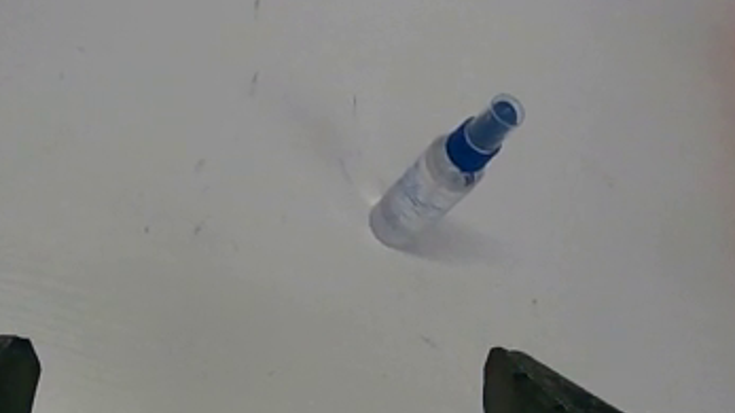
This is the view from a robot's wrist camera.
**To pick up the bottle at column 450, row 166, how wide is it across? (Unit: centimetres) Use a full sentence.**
A grasp on the bottle at column 450, row 166 requires a jaw opening of about 2.9 centimetres.

